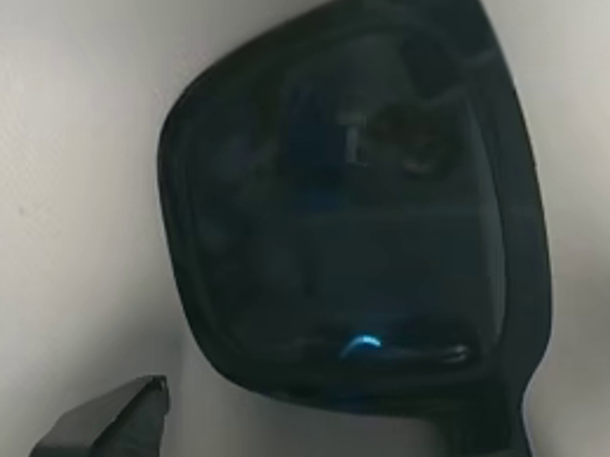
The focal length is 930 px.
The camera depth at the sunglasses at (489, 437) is 14 cm.
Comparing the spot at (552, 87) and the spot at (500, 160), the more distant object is the spot at (552, 87).
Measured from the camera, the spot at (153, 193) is 14 cm away.
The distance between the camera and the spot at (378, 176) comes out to 14 cm.
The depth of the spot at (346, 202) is 14 cm.
